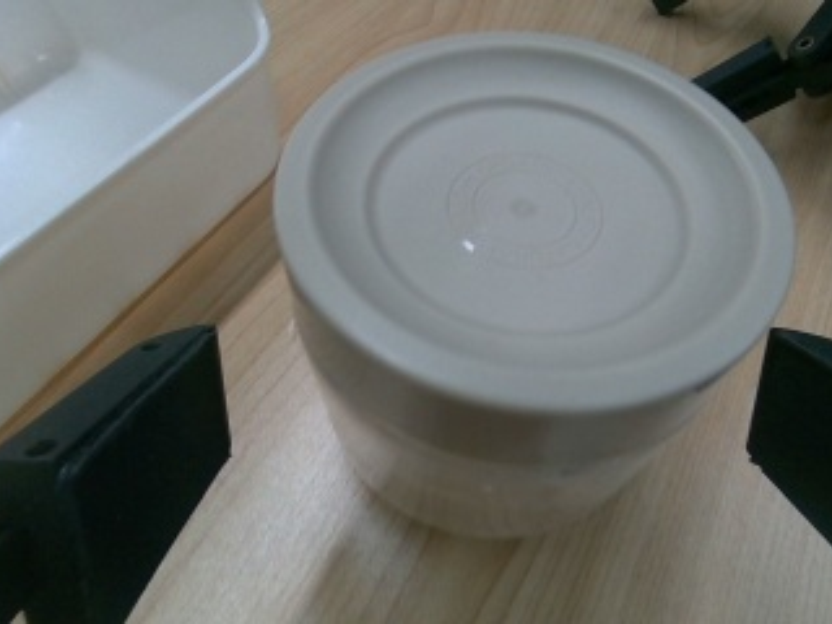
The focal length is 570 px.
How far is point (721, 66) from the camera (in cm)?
19.7
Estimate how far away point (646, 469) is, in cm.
15.1
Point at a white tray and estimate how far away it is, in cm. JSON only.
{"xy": [84, 128], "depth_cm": 21.8}
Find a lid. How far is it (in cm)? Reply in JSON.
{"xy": [534, 211], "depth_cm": 9.2}
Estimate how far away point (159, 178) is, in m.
0.15
